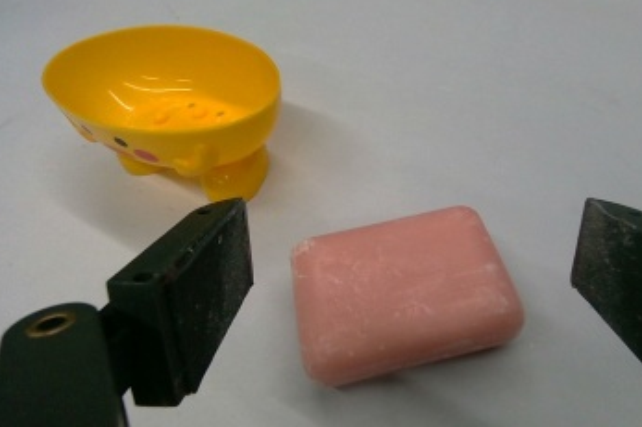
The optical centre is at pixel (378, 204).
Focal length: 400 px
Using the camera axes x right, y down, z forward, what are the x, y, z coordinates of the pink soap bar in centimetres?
(1.0, 3.3, 13.6)
